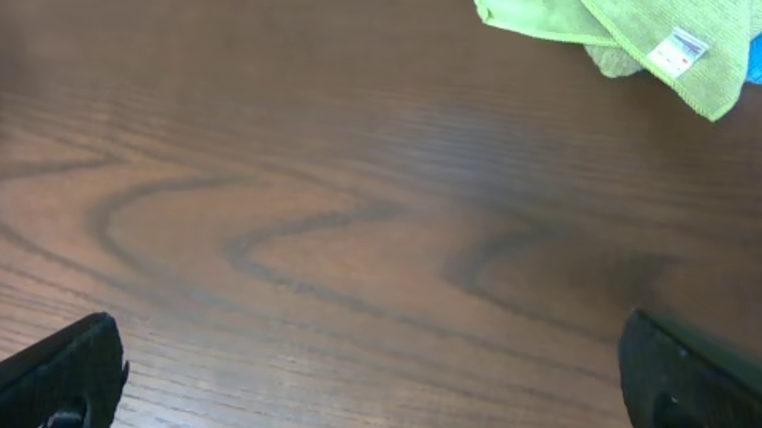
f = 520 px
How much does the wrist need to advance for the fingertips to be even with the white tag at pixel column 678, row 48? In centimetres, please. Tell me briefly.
Estimated 23.0 centimeters.
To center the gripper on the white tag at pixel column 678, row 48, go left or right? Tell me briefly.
Right, I think.
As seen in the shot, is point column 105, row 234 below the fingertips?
No.
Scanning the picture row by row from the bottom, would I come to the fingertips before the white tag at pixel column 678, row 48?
Yes.
